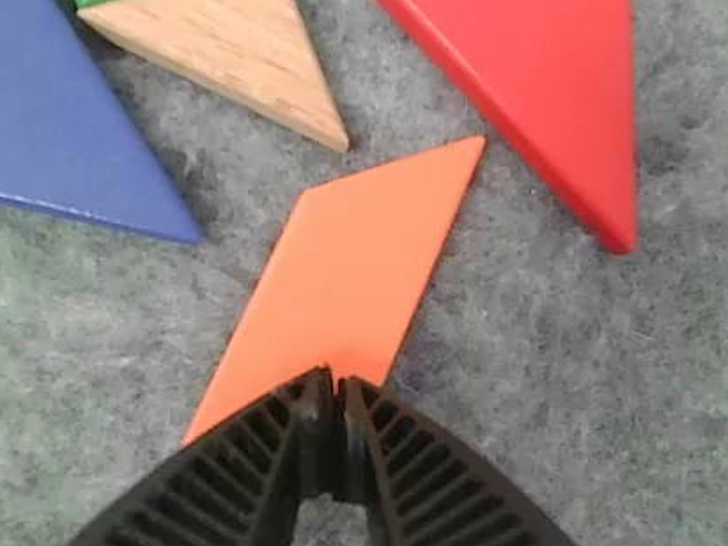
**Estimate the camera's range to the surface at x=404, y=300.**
0.136 meters

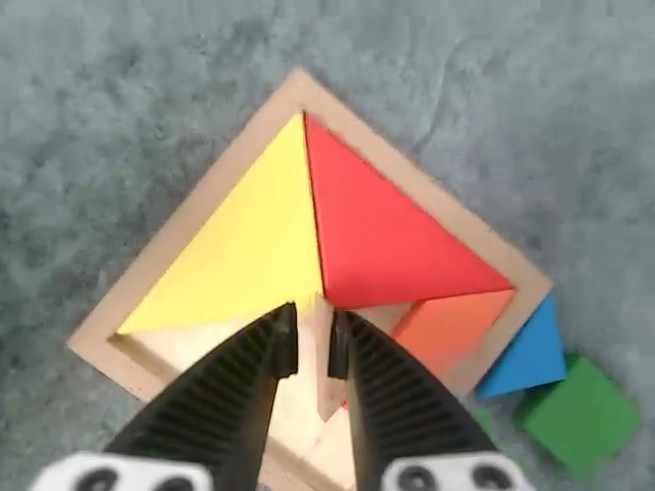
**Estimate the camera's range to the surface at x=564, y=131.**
0.178 meters

